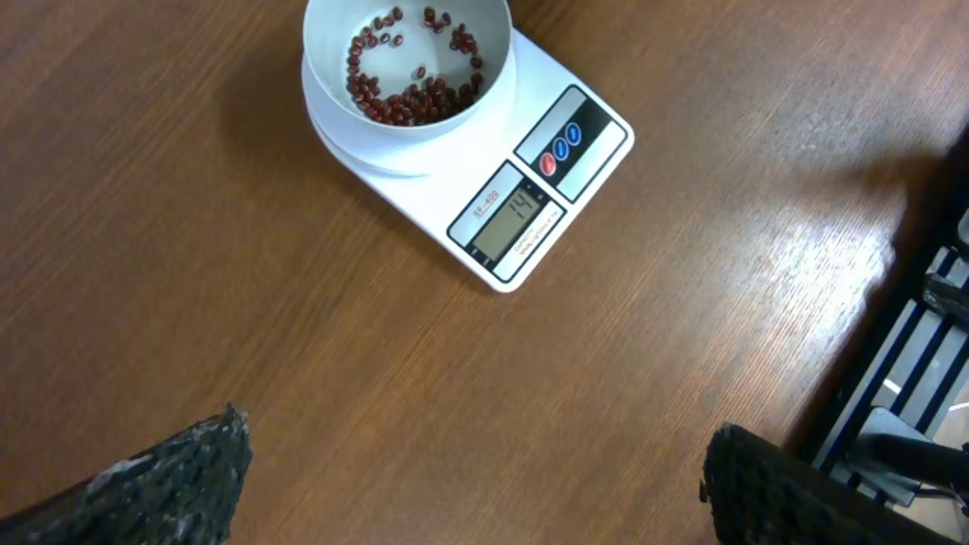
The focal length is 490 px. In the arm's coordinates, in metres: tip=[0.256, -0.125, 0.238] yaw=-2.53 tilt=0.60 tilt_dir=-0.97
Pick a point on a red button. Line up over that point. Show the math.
Red button: at (547, 164)
Going straight down, the gripper lands at: (481, 374)
Offset right in the image ≈ 0.045 m
Offset up in the image ≈ 0.146 m
Image right, in the arm's axes = (cos(yaw), sin(yaw)) = (cos(-2.53), sin(-2.53)) = (-0.819, -0.574)
Image up, in the arm's axes = (-sin(yaw), cos(yaw)) = (0.574, -0.819)
Move = offset right × image right + offset up × image up = 0.045 × (-0.819, -0.574) + 0.146 × (0.574, -0.819) = (0.047, -0.145) m
Target = tip + move = (0.256, -0.125) + (0.047, -0.145) = (0.303, -0.270) m
Distance to move = √(0.047² + (-0.145)²) = 0.152 m
Lined up already (within 0.02 m)? 0.152 ≥ 0.02, so no
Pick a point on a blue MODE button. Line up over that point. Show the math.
Blue MODE button: at (573, 133)
Going straight down, the gripper lands at: (481, 374)
Offset right in the image ≈ 0.063 m
Offset up in the image ≈ 0.168 m
Image right, in the arm's axes = (cos(yaw), sin(yaw)) = (cos(-2.53), sin(-2.53)) = (-0.819, -0.574)
Image up, in the arm's axes = (-sin(yaw), cos(yaw)) = (0.574, -0.819)
Move = offset right × image right + offset up × image up = 0.063 × (-0.819, -0.574) + 0.168 × (0.574, -0.819) = (0.045, -0.174) m
Target = tip + move = (0.256, -0.125) + (0.045, -0.174) = (0.301, -0.299) m
Distance to move = √(0.045² + (-0.174)²) = 0.180 m
Lined up already (within 0.02 m)? 0.180 ≥ 0.02, so no
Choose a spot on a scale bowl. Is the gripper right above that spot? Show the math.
Scale bowl: at (335, 21)
Going straight down, the gripper lands at: (481, 374)
Offset right in the image ≈ -0.092 m
Offset up in the image ≈ 0.217 m
Image right, in the arm's axes = (cos(yaw), sin(yaw)) = (cos(-2.53), sin(-2.53)) = (-0.819, -0.574)
Image up, in the arm's axes = (-sin(yaw), cos(yaw)) = (0.574, -0.819)
Move = offset right × image right + offset up × image up = -0.092 × (-0.819, -0.574) + 0.217 × (0.574, -0.819) = (0.200, -0.125) m
Target = tip + move = (0.256, -0.125) + (0.200, -0.125) = (0.456, -0.250) m
Distance to move = √(0.200² + (-0.125)²) = 0.236 m
Lined up (within 0.02 m)? 0.236 ≥ 0.02, so no
